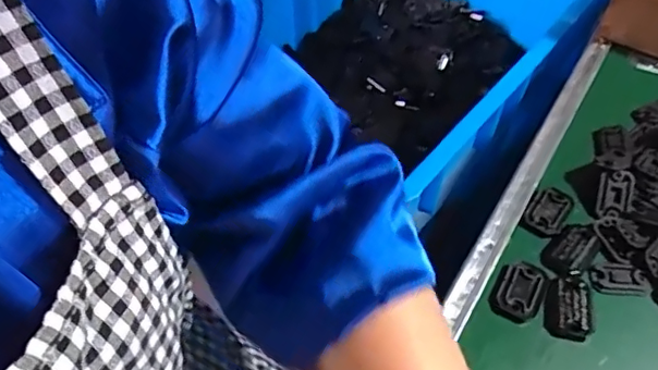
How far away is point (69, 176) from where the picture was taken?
0.208m

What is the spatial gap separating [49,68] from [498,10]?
0.786m

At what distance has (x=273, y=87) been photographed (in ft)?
0.942

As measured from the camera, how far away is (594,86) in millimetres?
538

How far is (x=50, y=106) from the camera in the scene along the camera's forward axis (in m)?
0.200

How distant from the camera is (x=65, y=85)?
0.201 m

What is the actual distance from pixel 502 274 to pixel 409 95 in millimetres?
438

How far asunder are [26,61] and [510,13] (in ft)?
2.550

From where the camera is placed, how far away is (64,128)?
0.673 ft

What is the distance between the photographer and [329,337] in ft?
0.930

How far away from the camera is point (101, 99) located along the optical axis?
0.211 metres

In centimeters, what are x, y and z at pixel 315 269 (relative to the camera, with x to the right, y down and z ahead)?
(-0.7, 4.0, 29.1)

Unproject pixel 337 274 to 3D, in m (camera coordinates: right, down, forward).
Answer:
(0.004, 0.042, 0.286)

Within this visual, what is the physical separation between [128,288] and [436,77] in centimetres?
65.2

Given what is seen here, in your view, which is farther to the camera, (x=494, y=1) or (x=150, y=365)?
(x=494, y=1)

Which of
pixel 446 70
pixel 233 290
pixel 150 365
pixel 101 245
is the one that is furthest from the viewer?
pixel 446 70

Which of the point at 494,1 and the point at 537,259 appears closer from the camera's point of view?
the point at 537,259

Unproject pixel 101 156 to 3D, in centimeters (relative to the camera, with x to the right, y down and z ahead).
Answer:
(-8.0, -1.0, 21.5)

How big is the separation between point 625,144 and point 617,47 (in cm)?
13.2

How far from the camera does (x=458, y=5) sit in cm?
91.2

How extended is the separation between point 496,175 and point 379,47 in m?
0.267

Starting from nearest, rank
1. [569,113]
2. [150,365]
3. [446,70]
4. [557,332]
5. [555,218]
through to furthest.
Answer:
[150,365]
[557,332]
[555,218]
[569,113]
[446,70]

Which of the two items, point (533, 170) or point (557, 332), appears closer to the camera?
point (557, 332)
